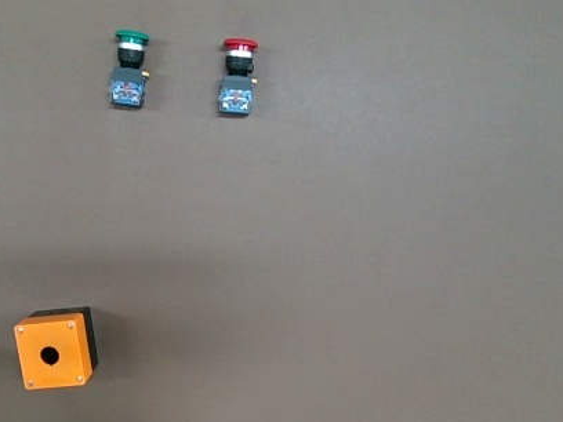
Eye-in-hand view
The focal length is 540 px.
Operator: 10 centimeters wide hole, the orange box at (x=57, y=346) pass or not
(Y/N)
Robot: Y
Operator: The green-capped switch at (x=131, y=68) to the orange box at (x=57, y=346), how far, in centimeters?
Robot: 32.3 centimeters
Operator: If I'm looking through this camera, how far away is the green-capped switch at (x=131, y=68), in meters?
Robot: 0.589 meters
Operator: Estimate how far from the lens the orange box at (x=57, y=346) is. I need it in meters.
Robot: 0.603 meters
